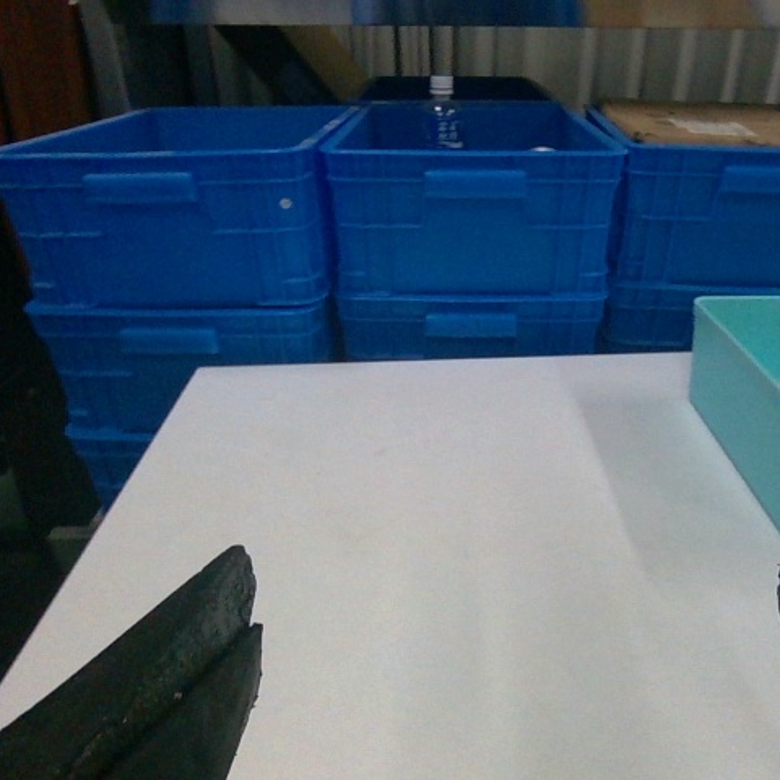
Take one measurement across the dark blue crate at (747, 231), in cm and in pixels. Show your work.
Physical size ≈ 15.7 cm
Opposite edges: (746, 284), (751, 148)
Apparent size = √((751 − 746)² + (284 − 148)²) = 136 px
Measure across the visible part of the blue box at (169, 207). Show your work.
Physical size ≈ 31.5 cm
Opposite edges: (7, 207), (327, 207)
Apparent size = 327 − 7 = 320 px
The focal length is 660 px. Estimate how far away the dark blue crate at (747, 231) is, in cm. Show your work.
Distance = focal length × physical size / apparent size = 660 × 15.7 / 136 = 76.2 cm
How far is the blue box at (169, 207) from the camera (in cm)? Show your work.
Distance = focal length × physical size / apparent size = 660 × 31.5 / 320 = 65.0 cm
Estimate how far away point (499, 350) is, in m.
0.79
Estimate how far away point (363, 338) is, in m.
0.78
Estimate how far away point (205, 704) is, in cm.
8.4
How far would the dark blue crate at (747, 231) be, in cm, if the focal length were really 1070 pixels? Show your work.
Distance = focal length × physical size / apparent size = 1070 × 15.7 / 136 = 123.5 cm
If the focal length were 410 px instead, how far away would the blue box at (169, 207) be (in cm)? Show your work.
Distance = focal length × physical size / apparent size = 410 × 31.5 / 320 = 40.4 cm
